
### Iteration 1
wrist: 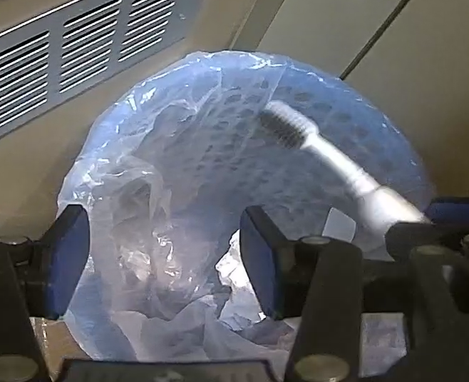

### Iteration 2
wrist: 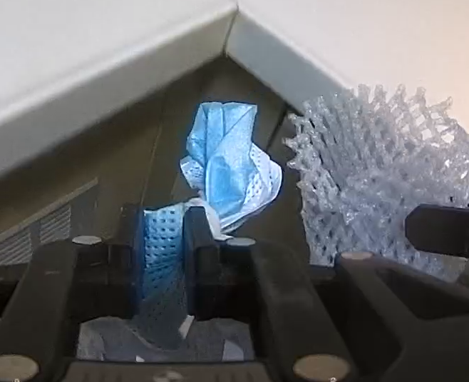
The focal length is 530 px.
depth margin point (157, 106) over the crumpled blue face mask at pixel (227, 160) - 192 mm
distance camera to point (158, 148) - 426 mm
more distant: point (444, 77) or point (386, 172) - Point (444, 77)
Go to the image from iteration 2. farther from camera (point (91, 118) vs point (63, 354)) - Point (91, 118)
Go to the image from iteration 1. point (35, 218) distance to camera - 373 mm
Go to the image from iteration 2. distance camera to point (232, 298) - 103 mm
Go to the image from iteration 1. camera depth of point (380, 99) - 363 mm
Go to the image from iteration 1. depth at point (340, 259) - 104 mm
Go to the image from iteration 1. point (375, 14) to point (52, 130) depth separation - 42 mm
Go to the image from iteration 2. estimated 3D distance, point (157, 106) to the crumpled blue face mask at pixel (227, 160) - 206 mm
